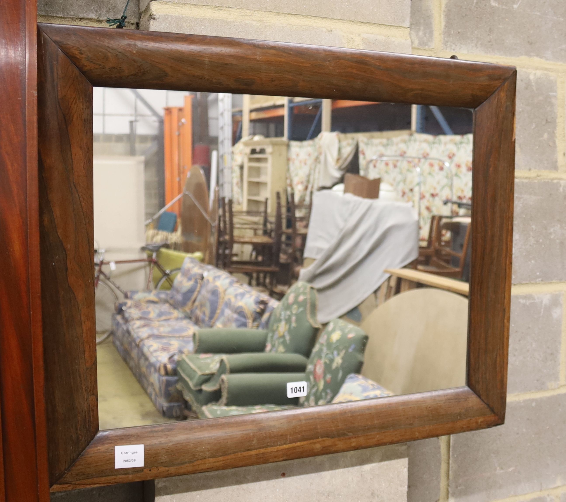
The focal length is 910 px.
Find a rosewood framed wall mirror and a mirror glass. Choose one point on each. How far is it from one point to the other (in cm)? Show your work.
Rosewood framed wall mirror: at (265, 252), depth ≈ 159.3 cm
Mirror glass: at (274, 252), depth ≈ 159.6 cm
Gap in the image plane ≈ 1.6 cm
Depth gap = 159.6 - 159.3 = 0.3 cm
Straight-line distance = √(gap in the image plane² + depth gap²) = √(1.6² + 0.3²) = 1.6 cm
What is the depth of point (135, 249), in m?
1.469
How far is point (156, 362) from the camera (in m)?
1.504
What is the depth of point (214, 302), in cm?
155.4
